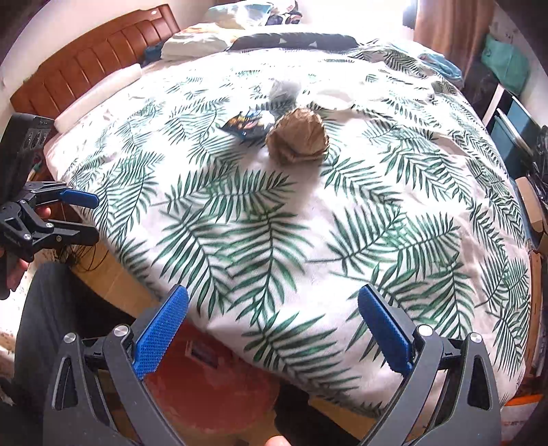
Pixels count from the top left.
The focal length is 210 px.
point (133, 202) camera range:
25.6 cm
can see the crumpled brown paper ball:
YES
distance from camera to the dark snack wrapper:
26.8 cm
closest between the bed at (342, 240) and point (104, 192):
the bed at (342, 240)
